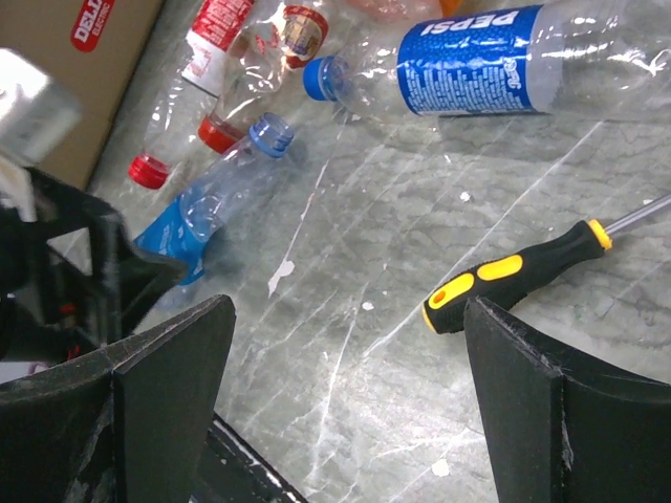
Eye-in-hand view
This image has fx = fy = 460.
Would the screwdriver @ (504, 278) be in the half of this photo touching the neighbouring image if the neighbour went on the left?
no
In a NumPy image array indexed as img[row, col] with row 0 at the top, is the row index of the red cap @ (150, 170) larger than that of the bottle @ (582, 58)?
yes
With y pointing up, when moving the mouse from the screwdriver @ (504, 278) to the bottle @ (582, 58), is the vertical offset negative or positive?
positive
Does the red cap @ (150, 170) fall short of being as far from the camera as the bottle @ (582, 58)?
no
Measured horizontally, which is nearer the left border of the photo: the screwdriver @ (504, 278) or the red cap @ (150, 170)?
the red cap
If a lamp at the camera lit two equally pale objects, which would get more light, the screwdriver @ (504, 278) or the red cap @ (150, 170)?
the screwdriver
